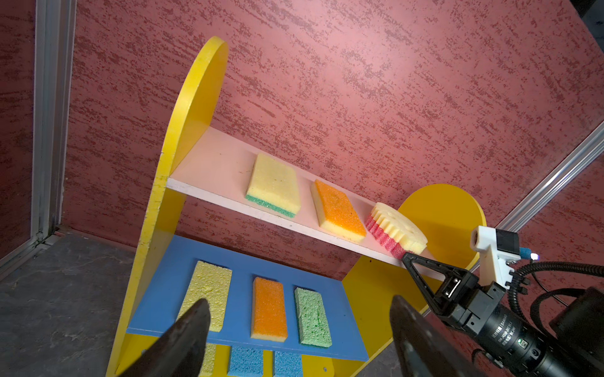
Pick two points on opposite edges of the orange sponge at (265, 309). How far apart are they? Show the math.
True size ≈ 7.0 cm
Edges: (252, 309), (285, 310)
Size in the image = √((285 − 252)² + (310 − 309)²) = 33 px
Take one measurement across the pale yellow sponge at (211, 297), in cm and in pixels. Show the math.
True size ≈ 7.5 cm
Edges: (187, 289), (226, 302)
Size in the image = √((226 − 187)² + (302 − 289)²) = 41 px
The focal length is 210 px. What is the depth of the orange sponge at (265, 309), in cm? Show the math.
Depth = focal length × true size / size in the image = 210 × 7.0 / 33 = 44.5 cm
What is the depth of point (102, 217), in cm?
54.8
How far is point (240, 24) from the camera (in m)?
0.393
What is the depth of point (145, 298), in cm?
36.5
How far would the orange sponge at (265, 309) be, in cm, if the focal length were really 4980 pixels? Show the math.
Depth = focal length × true size / size in the image = 4980 × 7.0 / 33 = 1056.4 cm
